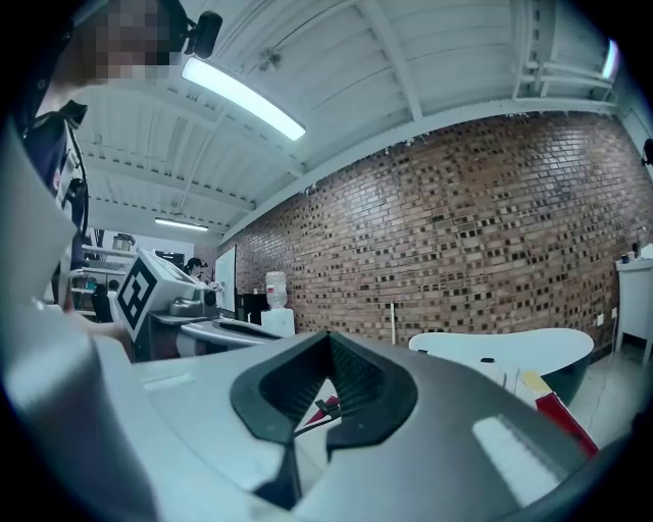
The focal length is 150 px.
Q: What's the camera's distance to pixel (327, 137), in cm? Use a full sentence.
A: The z-distance from the camera to pixel (327, 137) is 161.7cm.
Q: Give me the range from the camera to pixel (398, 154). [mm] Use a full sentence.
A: The depth of pixel (398, 154) is 1291mm.
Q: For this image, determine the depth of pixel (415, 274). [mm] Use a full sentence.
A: The camera sees pixel (415, 274) at a depth of 1144mm.
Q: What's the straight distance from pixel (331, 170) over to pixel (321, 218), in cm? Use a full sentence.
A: The real-world distance between pixel (331, 170) and pixel (321, 218) is approximately 62.5cm.
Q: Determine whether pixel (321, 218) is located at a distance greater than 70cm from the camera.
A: yes
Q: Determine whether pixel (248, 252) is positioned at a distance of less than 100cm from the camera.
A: no
